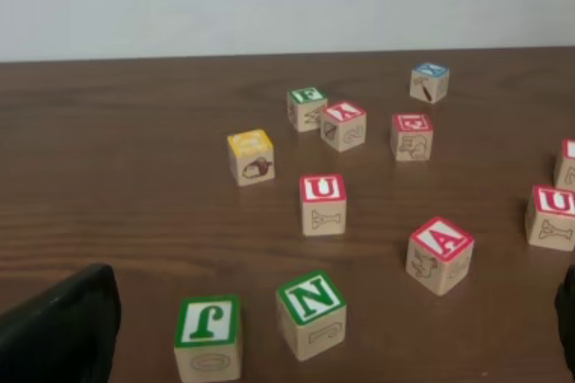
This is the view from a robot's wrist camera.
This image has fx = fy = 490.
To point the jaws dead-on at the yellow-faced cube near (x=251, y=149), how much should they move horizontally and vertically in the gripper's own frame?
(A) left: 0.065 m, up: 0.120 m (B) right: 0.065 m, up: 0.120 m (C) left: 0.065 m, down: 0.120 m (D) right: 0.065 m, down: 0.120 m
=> C
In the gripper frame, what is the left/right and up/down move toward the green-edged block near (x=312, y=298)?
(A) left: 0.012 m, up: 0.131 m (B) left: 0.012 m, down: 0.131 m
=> B
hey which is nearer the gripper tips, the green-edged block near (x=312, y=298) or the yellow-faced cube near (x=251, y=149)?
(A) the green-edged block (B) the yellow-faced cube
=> A
